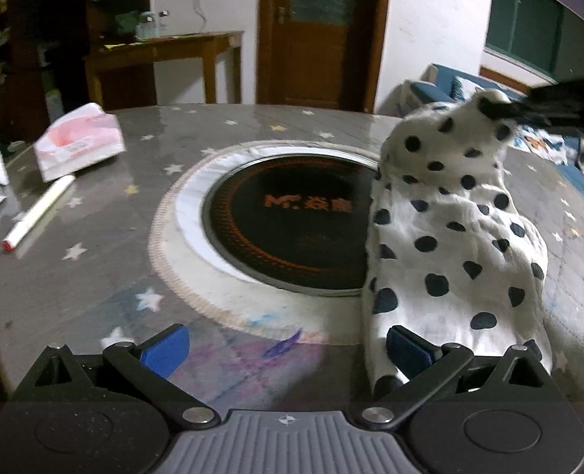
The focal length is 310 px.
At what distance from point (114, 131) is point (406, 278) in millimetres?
380

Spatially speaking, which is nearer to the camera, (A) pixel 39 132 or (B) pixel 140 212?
(B) pixel 140 212

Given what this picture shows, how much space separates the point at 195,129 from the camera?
1.495 ft

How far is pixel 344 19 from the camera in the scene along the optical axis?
185.2cm

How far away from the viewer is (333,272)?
0.783 feet

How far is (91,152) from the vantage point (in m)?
0.323

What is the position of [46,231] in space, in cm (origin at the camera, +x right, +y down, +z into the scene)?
(-26.2, -1.0, 25.1)

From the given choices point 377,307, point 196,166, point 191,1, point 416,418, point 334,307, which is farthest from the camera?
point 191,1

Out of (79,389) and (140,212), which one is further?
(140,212)

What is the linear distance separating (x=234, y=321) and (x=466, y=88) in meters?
2.211

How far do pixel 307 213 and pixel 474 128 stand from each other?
0.190 metres

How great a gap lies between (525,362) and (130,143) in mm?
512

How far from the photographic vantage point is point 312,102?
229.0cm

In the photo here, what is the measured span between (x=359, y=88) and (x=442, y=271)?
233.2cm

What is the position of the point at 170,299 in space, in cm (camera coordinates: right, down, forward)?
(-8.7, 4.4, 20.4)

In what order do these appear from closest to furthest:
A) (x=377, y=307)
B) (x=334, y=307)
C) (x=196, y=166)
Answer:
(x=377, y=307)
(x=334, y=307)
(x=196, y=166)

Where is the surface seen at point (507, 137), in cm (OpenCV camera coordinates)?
(20.9, -9.9, 23.3)

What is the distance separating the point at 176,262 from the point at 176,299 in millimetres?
38

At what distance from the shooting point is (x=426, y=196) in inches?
10.98

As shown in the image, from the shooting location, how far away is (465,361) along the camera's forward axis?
0.082m

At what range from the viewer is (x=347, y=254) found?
0.256 meters

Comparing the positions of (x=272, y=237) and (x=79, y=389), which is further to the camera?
(x=272, y=237)

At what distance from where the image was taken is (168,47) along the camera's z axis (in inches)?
47.73
